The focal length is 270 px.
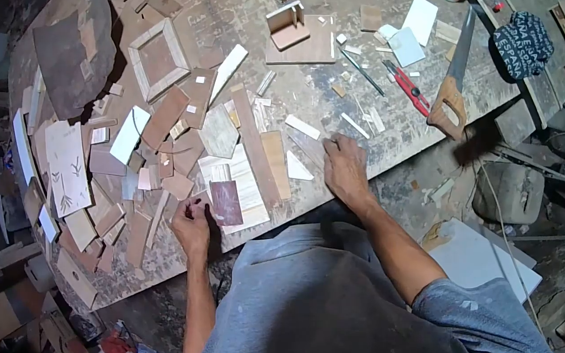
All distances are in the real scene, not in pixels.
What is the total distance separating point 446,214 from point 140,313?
2454mm

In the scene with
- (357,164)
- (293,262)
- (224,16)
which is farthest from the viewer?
(224,16)

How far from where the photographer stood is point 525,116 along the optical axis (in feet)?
1.885

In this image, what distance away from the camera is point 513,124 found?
588mm

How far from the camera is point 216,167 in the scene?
0.605 meters

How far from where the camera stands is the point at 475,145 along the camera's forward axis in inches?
51.75

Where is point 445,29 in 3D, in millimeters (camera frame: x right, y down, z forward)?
(425, -403, 562)

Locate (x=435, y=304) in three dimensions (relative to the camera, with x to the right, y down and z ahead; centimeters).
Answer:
(20.0, 18.0, 30.0)

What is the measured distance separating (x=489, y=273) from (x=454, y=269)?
0.199 m

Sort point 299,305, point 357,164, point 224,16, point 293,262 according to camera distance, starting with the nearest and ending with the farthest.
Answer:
point 299,305
point 293,262
point 357,164
point 224,16

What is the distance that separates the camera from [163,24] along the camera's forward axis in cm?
58.7

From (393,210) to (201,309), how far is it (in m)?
1.243

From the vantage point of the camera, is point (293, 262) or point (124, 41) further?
point (124, 41)

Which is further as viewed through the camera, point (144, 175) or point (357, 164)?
point (144, 175)

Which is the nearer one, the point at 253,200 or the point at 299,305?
the point at 299,305

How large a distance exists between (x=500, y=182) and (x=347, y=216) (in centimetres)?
106.1

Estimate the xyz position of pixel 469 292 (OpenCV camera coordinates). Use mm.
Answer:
(270, 181, 313)

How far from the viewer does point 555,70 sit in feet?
1.705

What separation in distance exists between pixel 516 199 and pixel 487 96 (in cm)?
73.6

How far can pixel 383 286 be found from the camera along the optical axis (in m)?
0.379

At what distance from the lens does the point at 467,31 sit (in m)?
0.558

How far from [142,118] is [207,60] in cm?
22.6

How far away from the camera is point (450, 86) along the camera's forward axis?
55.7 centimetres
